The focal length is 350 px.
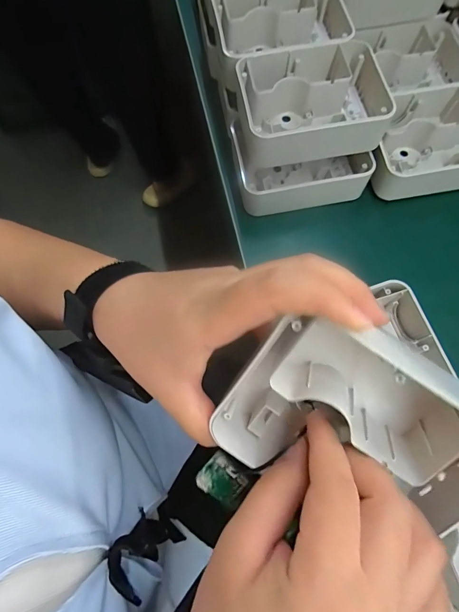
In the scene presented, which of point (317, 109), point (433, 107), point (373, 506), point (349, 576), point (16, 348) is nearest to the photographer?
point (349, 576)

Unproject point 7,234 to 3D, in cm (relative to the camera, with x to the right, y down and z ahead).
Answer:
(-18.7, -6.0, 29.5)

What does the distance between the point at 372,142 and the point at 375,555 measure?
1.049 feet

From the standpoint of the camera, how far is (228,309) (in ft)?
0.540

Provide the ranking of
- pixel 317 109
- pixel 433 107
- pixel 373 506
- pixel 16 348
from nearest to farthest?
1. pixel 373 506
2. pixel 16 348
3. pixel 317 109
4. pixel 433 107

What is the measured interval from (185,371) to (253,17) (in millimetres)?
357

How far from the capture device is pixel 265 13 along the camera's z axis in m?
0.344

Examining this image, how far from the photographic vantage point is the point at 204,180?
1146mm

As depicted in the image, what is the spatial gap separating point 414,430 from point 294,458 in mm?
73

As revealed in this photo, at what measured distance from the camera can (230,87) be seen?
0.356m

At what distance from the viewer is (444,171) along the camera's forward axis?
328mm

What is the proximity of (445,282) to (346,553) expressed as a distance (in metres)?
0.307

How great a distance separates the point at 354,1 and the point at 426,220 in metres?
0.232

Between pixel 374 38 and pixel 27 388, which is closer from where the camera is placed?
pixel 27 388

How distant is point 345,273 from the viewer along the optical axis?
0.598ft

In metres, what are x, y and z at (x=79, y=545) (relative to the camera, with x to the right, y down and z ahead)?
(-0.083, 0.132, 0.194)

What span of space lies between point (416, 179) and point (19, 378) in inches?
14.41

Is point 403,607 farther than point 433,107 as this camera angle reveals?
No

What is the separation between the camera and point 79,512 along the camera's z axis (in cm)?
20.2

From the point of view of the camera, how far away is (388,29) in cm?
38.6

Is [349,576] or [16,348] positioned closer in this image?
[349,576]

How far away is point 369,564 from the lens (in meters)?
0.143

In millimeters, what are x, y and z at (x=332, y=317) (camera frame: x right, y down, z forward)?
(45, 5, 154)
